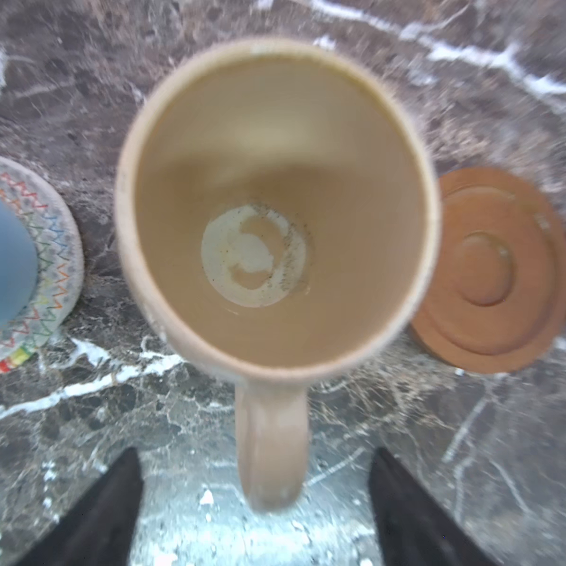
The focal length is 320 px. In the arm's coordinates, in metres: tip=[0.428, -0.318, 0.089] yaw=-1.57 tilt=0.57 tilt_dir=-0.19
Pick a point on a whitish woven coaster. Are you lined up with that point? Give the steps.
Whitish woven coaster: pixel (52, 257)
Where the gripper would land: (250, 468)
Error right in the picture ≈ -0.090 m
Error up in the picture ≈ 0.070 m
Picture right, in the arm's axes = (cos(yaw), sin(yaw)) = (cos(-1.57), sin(-1.57)) = (0.001, -1.000)
Picture up, in the arm's axes = (-sin(yaw), cos(yaw)) = (1.000, 0.001)
Move = error right * picture right + error up * picture up = -0.090 * (0.001, -1.000) + 0.070 * (1.000, 0.001) = (0.070, 0.090) m
Target = tip + move = (0.428, -0.318) + (0.070, 0.090) = (0.498, -0.228) m
Length of the move = sqrt(0.070^2 + 0.090^2) = 0.114 m
Lined up (within 0.02 m)? 0.114 >= 0.02, so no
